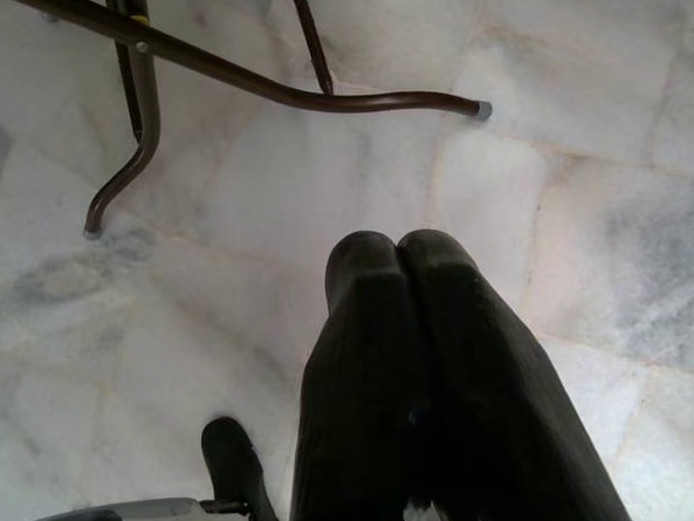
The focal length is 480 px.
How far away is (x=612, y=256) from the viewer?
61.8 centimetres

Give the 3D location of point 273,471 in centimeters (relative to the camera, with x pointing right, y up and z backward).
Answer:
(-10.2, -29.0, -65.0)

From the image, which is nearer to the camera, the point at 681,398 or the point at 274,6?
the point at 681,398

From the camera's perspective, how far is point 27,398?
73.9 cm

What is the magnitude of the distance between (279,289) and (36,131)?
54.1 cm

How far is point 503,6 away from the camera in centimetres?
69.7

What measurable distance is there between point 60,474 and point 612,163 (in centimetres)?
91.3

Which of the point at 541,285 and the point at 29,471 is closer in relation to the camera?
the point at 541,285

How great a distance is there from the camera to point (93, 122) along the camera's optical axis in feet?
2.644

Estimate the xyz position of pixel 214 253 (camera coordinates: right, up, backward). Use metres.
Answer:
(-0.199, 0.010, -0.712)

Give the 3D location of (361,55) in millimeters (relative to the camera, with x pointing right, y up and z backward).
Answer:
(21, 313, -724)

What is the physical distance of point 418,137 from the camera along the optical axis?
68.6 cm

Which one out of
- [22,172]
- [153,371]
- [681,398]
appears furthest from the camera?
[22,172]

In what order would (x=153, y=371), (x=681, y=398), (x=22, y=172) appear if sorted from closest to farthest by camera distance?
(x=681, y=398)
(x=153, y=371)
(x=22, y=172)

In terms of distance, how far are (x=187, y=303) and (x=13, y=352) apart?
0.310 metres

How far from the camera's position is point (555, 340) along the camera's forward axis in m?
0.617

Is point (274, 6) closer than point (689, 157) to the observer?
No

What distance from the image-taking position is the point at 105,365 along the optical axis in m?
0.719

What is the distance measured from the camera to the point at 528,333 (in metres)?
0.071

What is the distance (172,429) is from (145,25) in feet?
1.747

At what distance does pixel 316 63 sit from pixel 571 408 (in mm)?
591

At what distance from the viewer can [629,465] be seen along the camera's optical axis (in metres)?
0.585

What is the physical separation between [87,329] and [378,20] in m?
0.657
